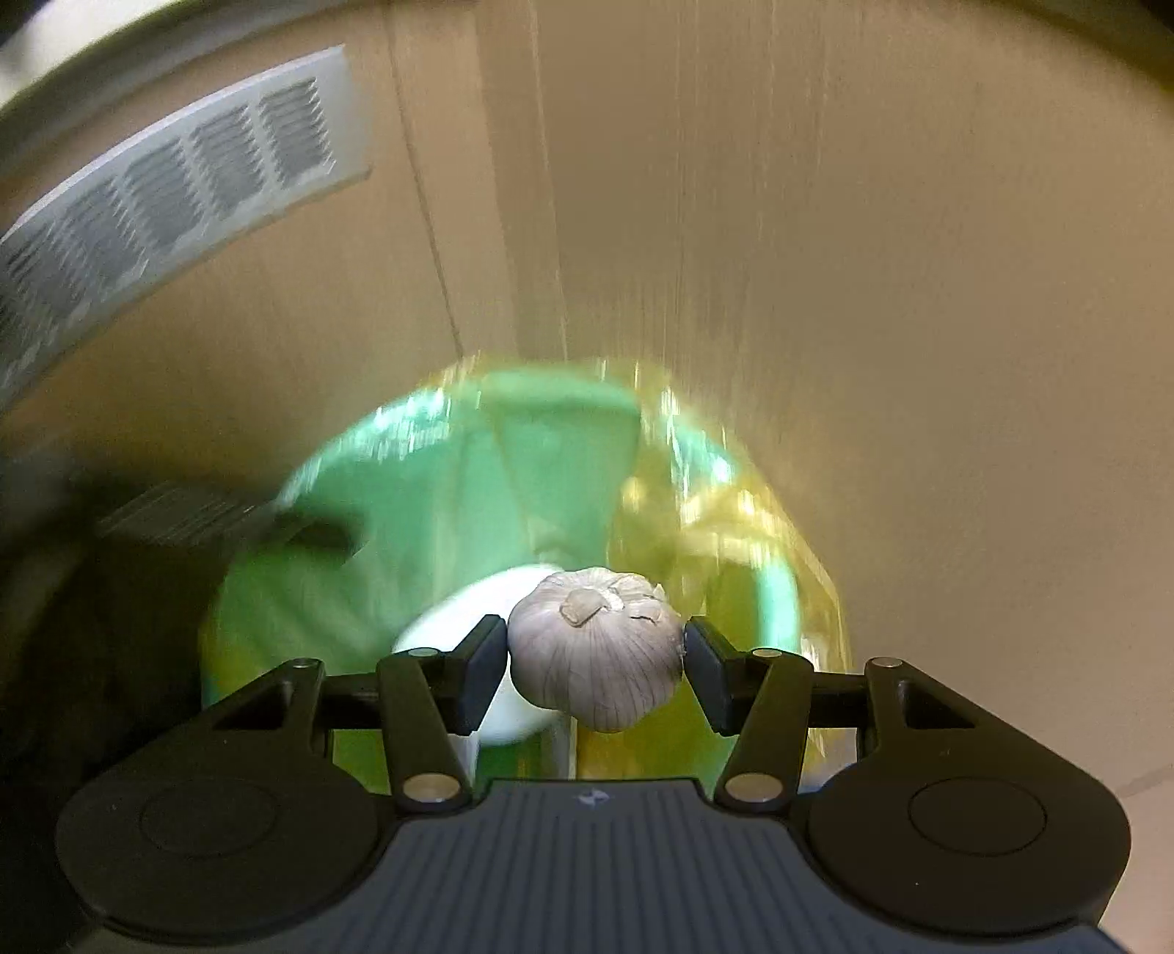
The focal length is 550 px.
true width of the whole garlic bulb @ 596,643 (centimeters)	4
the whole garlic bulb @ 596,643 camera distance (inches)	5
